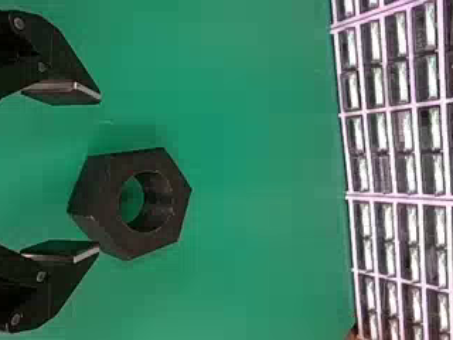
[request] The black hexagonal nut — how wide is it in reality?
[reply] It measures about 9.9cm.
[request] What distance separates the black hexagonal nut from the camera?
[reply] About 24.1cm from the camera.
